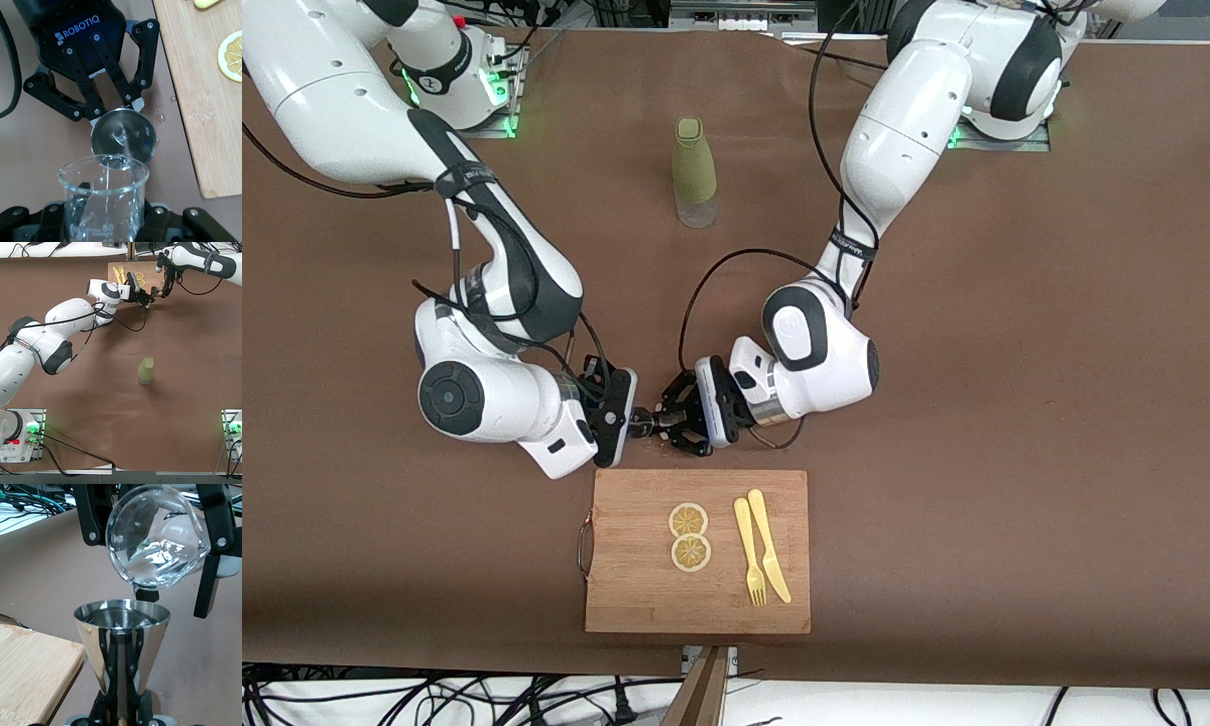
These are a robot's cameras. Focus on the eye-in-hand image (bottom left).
What's the as-the-crow-flies distance from the steel jigger at (121, 636) to the spot at pixel (155, 611) in meters? Tell me briefly.

~0.037 m

Given the steel jigger at (121, 636) and the spot at pixel (4, 710), return the one closer to the camera. Tell me briefly.

The steel jigger at (121, 636) is nearer the lens.

Can you tell how far the spot at pixel (97, 581) is from the camera in meters? Tell me briefly.

Approximately 0.415 m.

Looking at this photo, what's the depth of the spot at pixel (155, 611) in meters? Tell me briefly.

0.135 m.

